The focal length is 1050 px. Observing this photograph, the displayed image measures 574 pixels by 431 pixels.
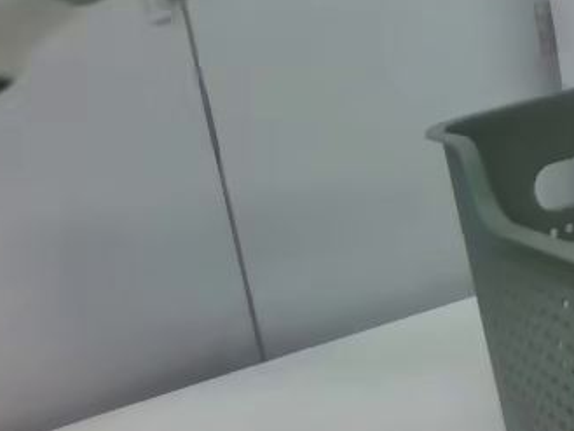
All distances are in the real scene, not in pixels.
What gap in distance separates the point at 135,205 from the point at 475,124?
13.88 inches

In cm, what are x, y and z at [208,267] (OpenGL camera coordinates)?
(-6.3, -4.2, -85.7)

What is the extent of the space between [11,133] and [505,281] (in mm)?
438

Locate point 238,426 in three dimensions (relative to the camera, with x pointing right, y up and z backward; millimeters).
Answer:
(-33, -145, -743)

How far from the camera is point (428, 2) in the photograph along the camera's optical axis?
862 mm

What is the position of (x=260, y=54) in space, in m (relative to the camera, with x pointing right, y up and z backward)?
(-0.021, 0.128, -0.837)

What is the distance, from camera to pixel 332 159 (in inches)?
34.22

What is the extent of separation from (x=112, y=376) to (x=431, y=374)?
0.837 ft

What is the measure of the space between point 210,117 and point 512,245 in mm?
413

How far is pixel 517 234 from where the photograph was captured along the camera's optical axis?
0.458 m

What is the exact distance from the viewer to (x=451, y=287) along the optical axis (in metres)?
0.915

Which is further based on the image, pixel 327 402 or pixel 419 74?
pixel 419 74

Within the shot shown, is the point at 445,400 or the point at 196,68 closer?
the point at 445,400

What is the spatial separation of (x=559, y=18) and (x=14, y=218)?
461mm

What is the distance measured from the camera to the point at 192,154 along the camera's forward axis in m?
0.837

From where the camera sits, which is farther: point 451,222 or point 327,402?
point 451,222

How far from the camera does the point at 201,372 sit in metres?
0.866

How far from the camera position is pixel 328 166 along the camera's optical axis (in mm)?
869

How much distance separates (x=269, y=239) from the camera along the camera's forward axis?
2.849ft

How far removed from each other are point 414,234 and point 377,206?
0.138ft

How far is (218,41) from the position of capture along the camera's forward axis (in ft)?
2.715
